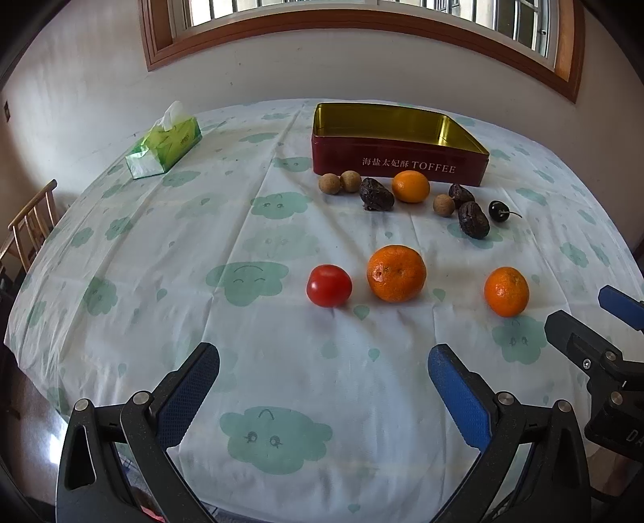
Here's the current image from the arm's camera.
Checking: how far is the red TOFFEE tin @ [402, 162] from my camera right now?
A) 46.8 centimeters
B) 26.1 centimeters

B

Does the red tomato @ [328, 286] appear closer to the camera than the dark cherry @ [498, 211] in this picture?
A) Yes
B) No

A

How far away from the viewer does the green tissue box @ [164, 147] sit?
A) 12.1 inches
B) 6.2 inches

A

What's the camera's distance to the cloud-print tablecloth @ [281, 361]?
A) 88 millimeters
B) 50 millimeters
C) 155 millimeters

C

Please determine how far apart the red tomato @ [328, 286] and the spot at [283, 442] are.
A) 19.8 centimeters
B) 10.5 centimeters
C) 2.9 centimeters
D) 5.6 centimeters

B

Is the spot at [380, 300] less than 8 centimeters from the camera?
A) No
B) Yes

A

